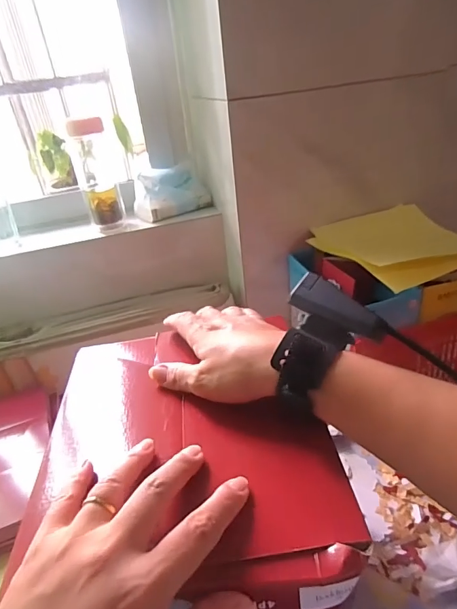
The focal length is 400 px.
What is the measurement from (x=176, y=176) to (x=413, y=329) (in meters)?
0.504

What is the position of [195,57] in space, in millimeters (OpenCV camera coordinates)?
(-53, -399, 689)

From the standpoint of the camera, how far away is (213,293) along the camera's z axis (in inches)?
28.69

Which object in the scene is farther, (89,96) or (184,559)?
(89,96)

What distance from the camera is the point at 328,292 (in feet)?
0.983

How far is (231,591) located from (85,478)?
112 mm

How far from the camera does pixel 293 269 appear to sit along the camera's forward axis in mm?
729

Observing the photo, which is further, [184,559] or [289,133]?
[289,133]

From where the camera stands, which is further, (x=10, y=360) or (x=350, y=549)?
(x=10, y=360)

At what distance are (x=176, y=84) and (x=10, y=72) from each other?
1.562 feet

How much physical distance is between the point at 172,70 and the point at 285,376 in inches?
27.99

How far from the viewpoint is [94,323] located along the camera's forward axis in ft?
2.360

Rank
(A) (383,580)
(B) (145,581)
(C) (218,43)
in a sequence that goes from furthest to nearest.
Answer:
(C) (218,43)
(A) (383,580)
(B) (145,581)

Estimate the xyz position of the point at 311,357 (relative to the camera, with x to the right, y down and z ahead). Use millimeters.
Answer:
(54, 35, 259)

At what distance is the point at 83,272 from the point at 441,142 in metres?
1.109

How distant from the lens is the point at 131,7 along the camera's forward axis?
0.720m

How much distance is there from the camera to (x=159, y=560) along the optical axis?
181 millimetres

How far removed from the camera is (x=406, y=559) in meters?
0.406

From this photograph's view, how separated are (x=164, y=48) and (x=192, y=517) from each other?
0.793 meters

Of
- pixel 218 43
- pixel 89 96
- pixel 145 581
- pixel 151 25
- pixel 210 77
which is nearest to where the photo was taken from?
pixel 145 581

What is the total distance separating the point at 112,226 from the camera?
75.5 cm

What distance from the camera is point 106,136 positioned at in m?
1.074

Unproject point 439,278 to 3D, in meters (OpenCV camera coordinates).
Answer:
(0.304, -0.035, 0.584)
